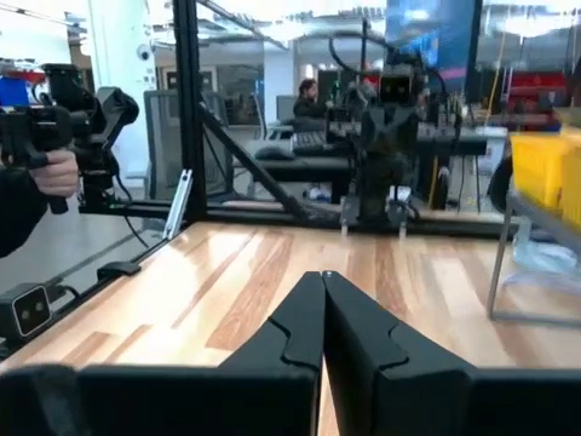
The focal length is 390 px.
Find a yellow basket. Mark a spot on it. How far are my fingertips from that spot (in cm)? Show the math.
Where the fingertips would meet: pixel (320, 288), depth ≈ 10.9 cm
Yellow basket: pixel (540, 149), depth ≈ 34.3 cm
Forward = object depth − fingertip depth = 34.3 − 10.9 = 23.4 cm
Right of the fingertips ≈ 21.6 cm
Down from the fingertips ≈ -8.1 cm
Distance = √(forward² + right² + down²) = √(23.4² + 21.6² + (-8.1)²) = 32.9 cm
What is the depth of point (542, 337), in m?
0.429
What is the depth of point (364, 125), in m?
0.553
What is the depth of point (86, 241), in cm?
309.8
